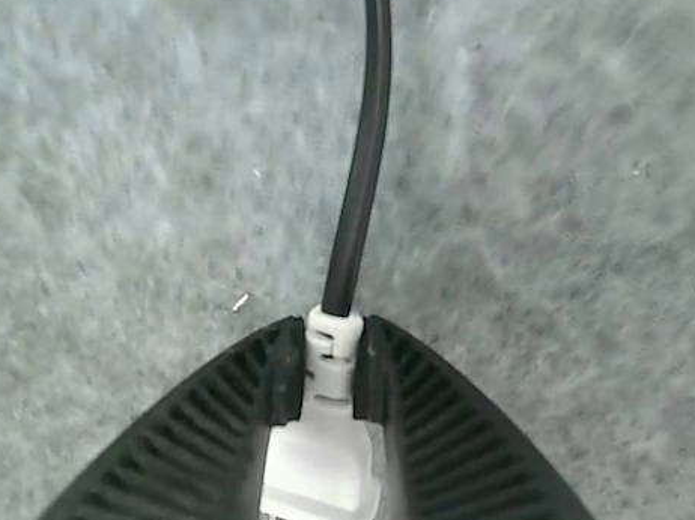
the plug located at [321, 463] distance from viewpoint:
13.5 centimetres
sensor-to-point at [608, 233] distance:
13.6 centimetres
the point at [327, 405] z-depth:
13.1 centimetres
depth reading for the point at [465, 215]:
13.5 centimetres
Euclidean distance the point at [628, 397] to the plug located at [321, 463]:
6.5 centimetres
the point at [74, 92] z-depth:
13.4 centimetres
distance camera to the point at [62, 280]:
14.0 centimetres
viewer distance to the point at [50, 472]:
14.9 centimetres
